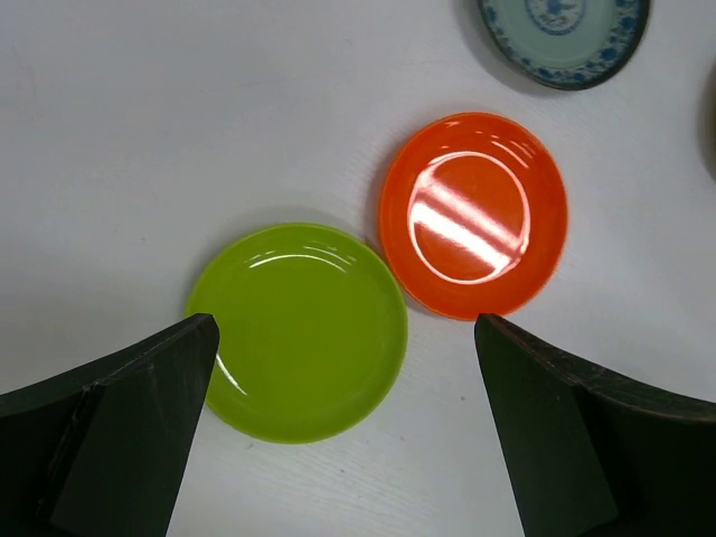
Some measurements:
Suppose two copies of the orange plate at column 473, row 201 slid sideways at the same speed in opposite directions. Which way, right or left, is the one that exits the photo first going?
Answer: right
Is a leftward sweep from the image centre the one that risks meeting the orange plate at column 473, row 201?
Answer: no
